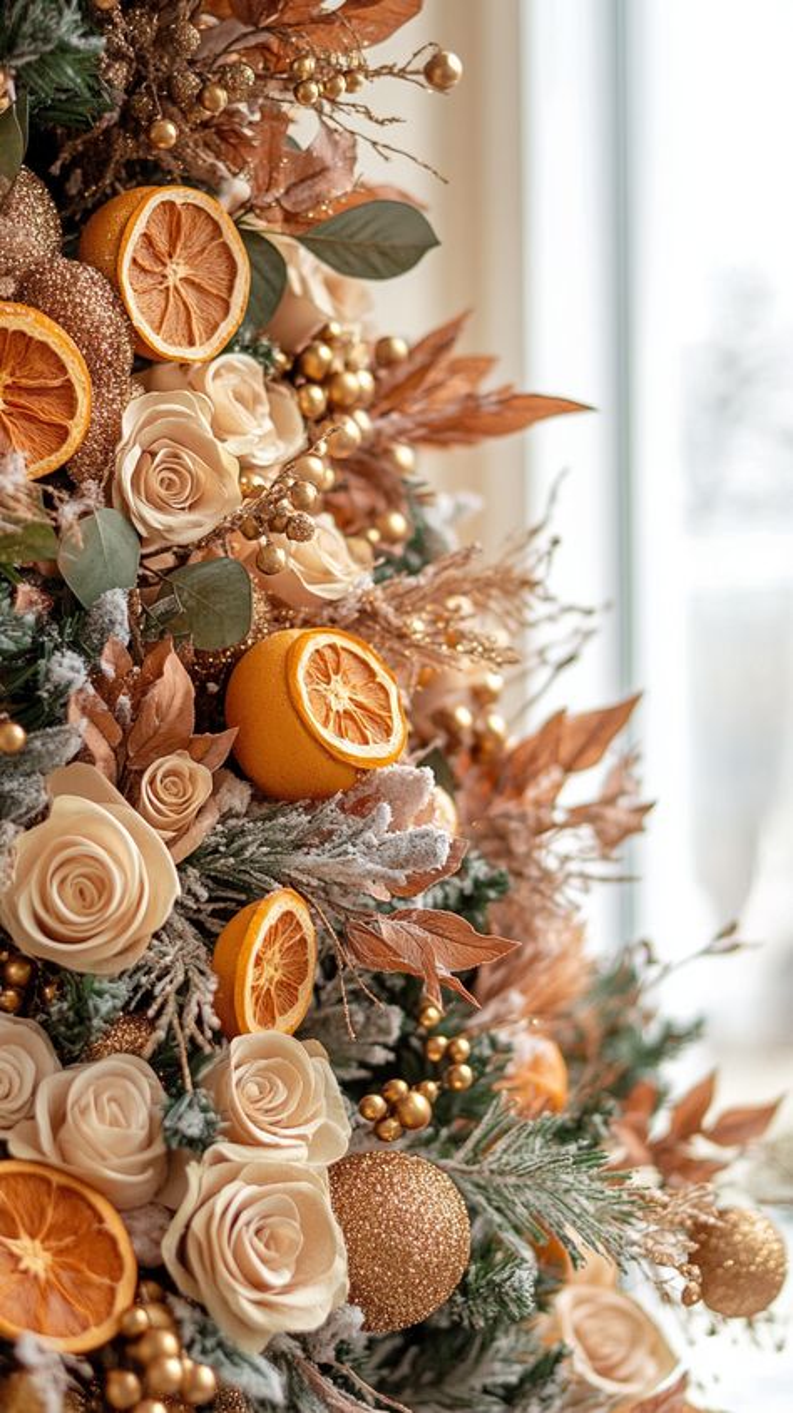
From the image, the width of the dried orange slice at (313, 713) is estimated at 8 cm.
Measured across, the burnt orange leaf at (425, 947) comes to 4 cm.
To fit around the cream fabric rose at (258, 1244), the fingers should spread 8 cm.
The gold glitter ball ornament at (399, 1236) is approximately 8 cm in width.
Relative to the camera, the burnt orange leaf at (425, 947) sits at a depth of 92 cm.
